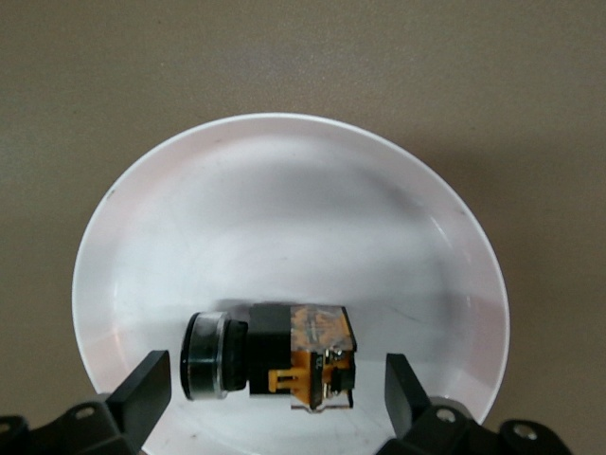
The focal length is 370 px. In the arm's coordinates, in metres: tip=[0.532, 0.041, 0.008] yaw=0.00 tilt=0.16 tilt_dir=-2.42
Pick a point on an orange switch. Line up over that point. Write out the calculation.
Orange switch: pixel (276, 355)
Where the gripper would land: (281, 362)
Gap right in the picture ≈ 0.002 m
Gap up in the picture ≈ 0.018 m
Picture right, in the arm's axes = (cos(yaw), sin(yaw)) = (cos(0.00), sin(0.00)) = (1.000, 0.000)
Picture up, in the arm's axes = (-sin(yaw), cos(yaw)) = (0.000, 1.000)
Move = gap right × picture right + gap up × picture up = 0.002 × (1.000, 0.000) + 0.018 × (0.000, 1.000) = (0.002, 0.018) m
New position = tip + move = (0.532, 0.041) + (0.002, 0.018) = (0.534, 0.059) m
Distance to move = √(0.002² + 0.018²) = 0.018 m
Lined up before the move (within 0.02 m)? 0.018 < 0.02, so yes
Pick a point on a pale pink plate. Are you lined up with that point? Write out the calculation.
Pale pink plate: pixel (283, 209)
Where the gripper would land: (281, 362)
Gap right in the picture ≈ 0.001 m
Gap up in the picture ≈ 0.068 m
Picture right, in the arm's axes = (cos(yaw), sin(yaw)) = (cos(0.00), sin(0.00)) = (1.000, 0.000)
Picture up, in the arm's axes = (-sin(yaw), cos(yaw)) = (0.000, 1.000)
Move = gap right × picture right + gap up × picture up = 0.001 × (1.000, 0.000) + 0.068 × (0.000, 1.000) = (0.001, 0.068) m
New position = tip + move = (0.532, 0.041) + (0.001, 0.068) = (0.533, 0.109) m
Distance to move = √(0.001² + 0.068²) = 0.068 m
Lined up (within 0.02 m)? 0.068 ≥ 0.02, so no
